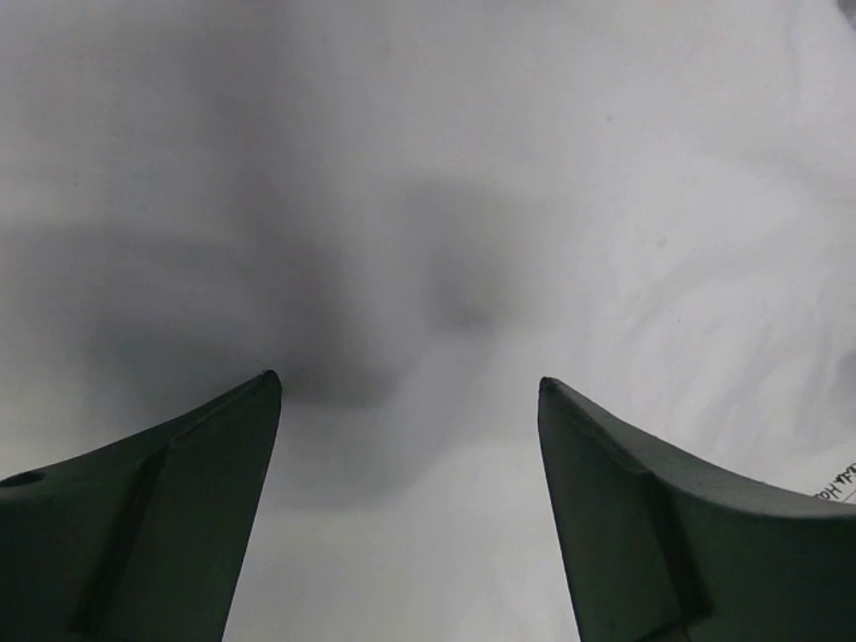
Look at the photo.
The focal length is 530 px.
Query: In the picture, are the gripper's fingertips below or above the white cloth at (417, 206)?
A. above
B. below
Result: B
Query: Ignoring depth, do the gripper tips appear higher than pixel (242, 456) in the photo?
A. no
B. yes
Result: B
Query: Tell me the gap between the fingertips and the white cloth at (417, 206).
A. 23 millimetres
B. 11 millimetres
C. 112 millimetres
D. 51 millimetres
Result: D
